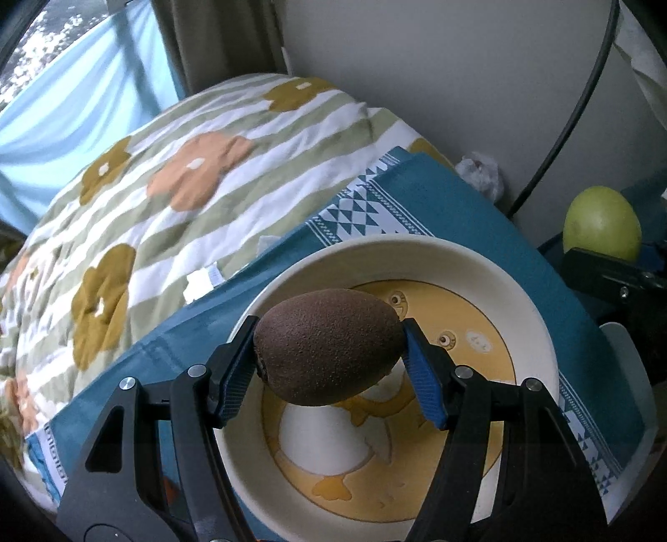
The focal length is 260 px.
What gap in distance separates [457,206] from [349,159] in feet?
1.144

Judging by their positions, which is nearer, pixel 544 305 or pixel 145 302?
pixel 544 305

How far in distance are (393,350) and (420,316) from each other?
2.59 inches

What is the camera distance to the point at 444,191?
20.3 cm

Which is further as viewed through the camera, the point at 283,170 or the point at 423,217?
the point at 283,170

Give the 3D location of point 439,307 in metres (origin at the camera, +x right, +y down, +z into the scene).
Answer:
(0.069, 0.034, 0.151)

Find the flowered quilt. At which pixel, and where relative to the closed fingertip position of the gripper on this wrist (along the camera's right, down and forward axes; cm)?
(179, 175), offset (-36.6, -22.6, 39.0)

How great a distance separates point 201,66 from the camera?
2.619 feet

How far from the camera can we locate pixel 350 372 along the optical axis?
83 mm

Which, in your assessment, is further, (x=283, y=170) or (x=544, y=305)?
(x=283, y=170)

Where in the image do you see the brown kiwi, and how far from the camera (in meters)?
(329, 342), 0.084 meters

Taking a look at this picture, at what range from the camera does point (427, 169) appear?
0.716 feet

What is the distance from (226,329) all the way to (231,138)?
58.5 cm

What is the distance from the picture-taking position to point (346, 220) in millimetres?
197

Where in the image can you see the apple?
[600,225]

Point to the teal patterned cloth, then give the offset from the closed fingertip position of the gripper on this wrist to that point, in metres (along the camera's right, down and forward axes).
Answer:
(450,200), offset (0.102, -0.081, 0.067)

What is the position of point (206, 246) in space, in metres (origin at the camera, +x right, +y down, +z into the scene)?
(-0.232, -0.015, 0.435)

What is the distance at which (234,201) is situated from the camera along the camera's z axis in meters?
0.484

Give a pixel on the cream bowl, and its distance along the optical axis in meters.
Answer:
(538,317), 0.115 meters

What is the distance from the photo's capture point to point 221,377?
69 millimetres

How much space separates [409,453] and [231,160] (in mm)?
611

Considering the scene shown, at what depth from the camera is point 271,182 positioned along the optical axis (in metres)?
0.495
